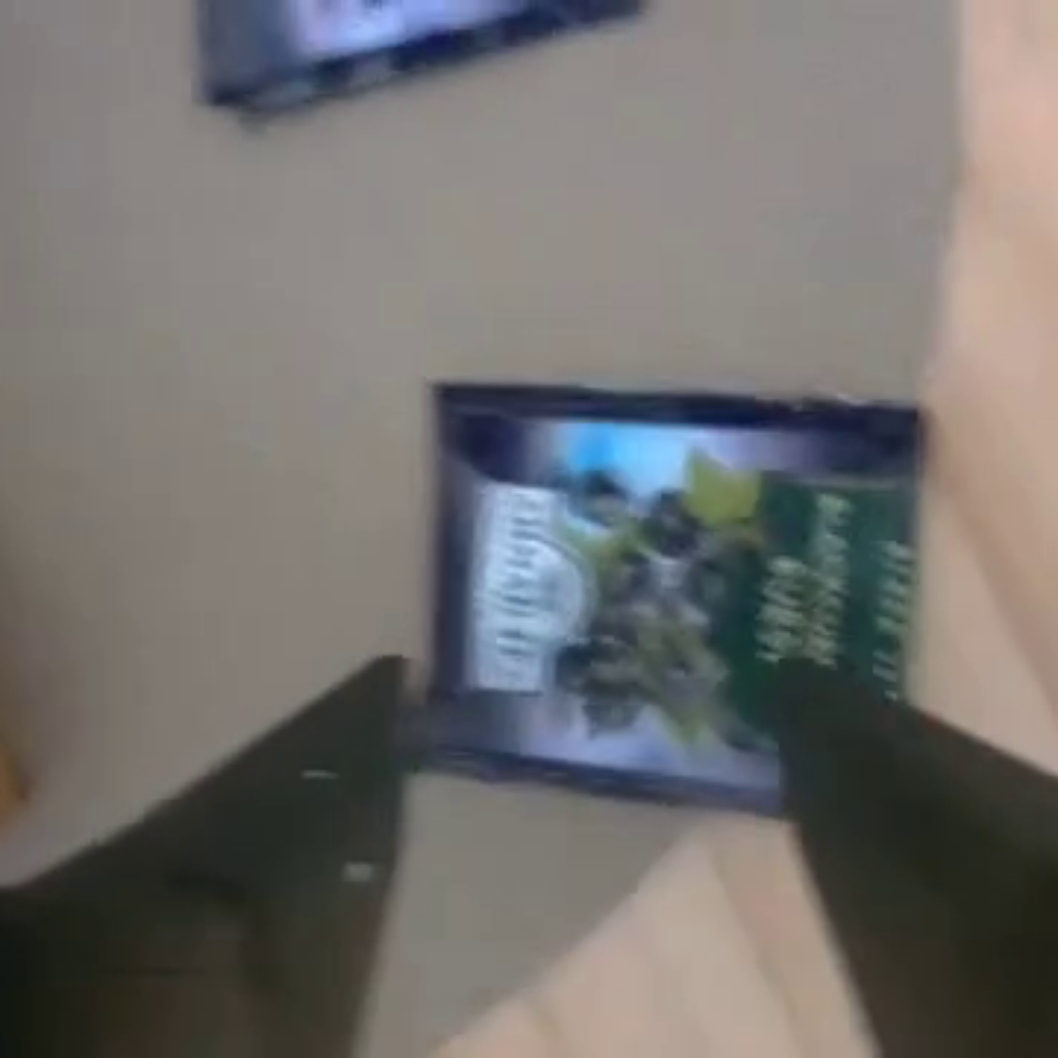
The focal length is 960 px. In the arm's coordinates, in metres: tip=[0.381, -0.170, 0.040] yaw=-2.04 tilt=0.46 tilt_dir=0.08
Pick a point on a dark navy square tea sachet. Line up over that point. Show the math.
Dark navy square tea sachet: pixel (671, 595)
Where the gripper would land: (650, 658)
Gap right in the image: about 0.004 m
Gap up in the image: about 0.010 m
Image right, in the arm's axes = (cos(yaw), sin(yaw)) = (cos(-2.04), sin(-2.04)) = (-0.452, -0.892)
Image up, in the arm's axes = (-sin(yaw), cos(yaw)) = (0.892, -0.452)
Move = gap right * image right + gap up * image up = 0.004 * (-0.452, -0.892) + 0.010 * (0.892, -0.452) = (0.007, -0.008) m
Target = tip + move = (0.381, -0.170) + (0.007, -0.008) = (0.388, -0.178) m
Length of the move = sqrt(0.007^2 + (-0.008)^2) = 0.011 m
Already lined up (within 0.02 m)? 0.011 < 0.02, so yes
